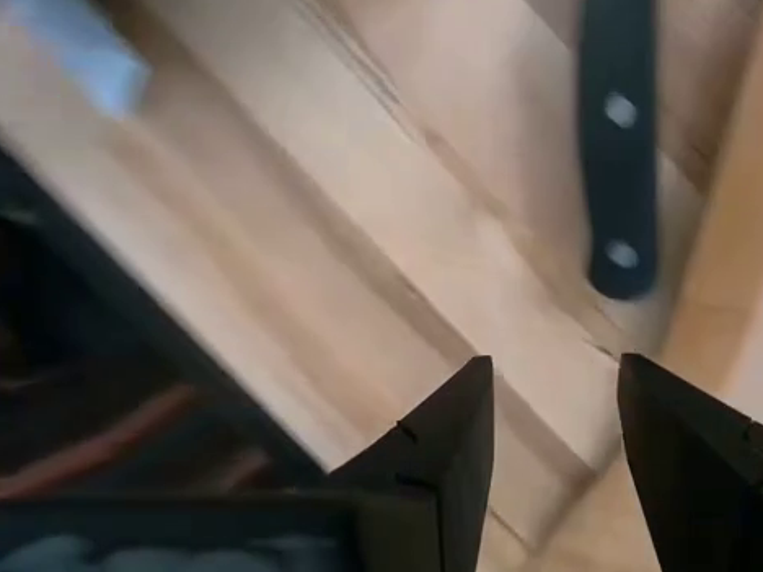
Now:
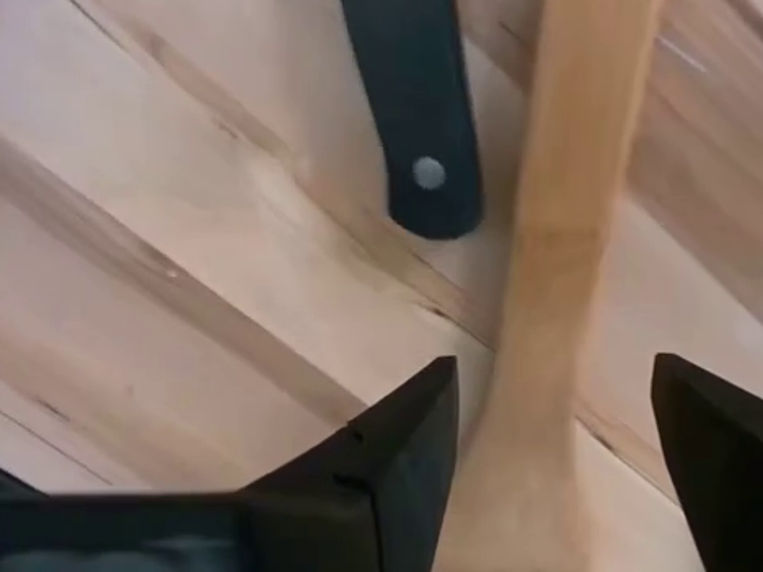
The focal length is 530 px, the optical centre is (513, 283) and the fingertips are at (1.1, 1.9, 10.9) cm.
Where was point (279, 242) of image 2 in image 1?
[494, 284]
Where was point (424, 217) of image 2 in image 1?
[610, 280]
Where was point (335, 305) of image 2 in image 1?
[526, 336]
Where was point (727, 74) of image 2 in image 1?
out of view
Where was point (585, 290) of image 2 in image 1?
[731, 352]
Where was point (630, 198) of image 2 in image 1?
out of view
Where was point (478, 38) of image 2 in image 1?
[670, 152]
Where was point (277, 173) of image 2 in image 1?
[502, 236]
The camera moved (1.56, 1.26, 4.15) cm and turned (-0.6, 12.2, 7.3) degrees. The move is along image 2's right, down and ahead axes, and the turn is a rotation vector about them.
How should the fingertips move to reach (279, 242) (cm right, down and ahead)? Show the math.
Same point in image 1: (494, 284)
Lens distortion: small
With the camera's turn undone = (494, 284) rotated by (0.6, -12.2, -7.3) degrees = (379, 288)
Shift in x = 379 - 279 = 100 px
Pixels from centre = 379 - 513 = -134 px
Depth = (focal length * move right - pixels from centre * move ahead) / shift = (530 * 1.56 - (-134) * 4.15) / 100 = (826.8 - (-556.1)) / 100 = 1382.9 / 100 = 13.8 cm
Right of the camera = (x - centre x) * depth / focal length = (279 - 513) * 13.8 / 530 = -6.1 cm
Down from the camera = (y - centre y) * depth / focal length = (242 - 283) * 13.8 / 530 = -1.1 cm
From the fingertips = (right, down, depth) - fingertips = (-6.1, -1.1, 13.8) - (1.1, 1.9, 10.9) = (-7.2, -3.0, 2.9) cm
If I closed now, would that point be between the fingertips? no
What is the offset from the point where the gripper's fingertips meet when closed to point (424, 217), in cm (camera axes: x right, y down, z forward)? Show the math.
Same point in image 1: (610, 280)
Lens distortion: small
With the camera's turn undone = (610, 280) rotated by (0.6, -12.2, -7.3) degrees = (495, 270)
Shift in x = 495 - 424 = 71 px
Pixels from centre = 495 - 513 = -18 px
Depth = (focal length * move right - pixels from centre * move ahead) / shift = (530 * 1.56 - (-18) * 4.15) / 71 = (826.8 - (-74.7)) / 71 = 901.5 / 71 = 12.7 cm
Right of the camera = (x - centre x) * depth / focal length = (424 - 513) * 12.7 / 530 = -2.1 cm
Down from the camera = (y - centre y) * depth / focal length = (217 - 283) * 12.7 / 530 = -1.6 cm
From the fingertips = (right, down, depth) - fingertips = (-2.1, -1.6, 12.7) - (1.1, 1.9, 10.9) = (-3.2, -3.5, 1.8) cm
If I closed now, would that point be between the fingertips? no
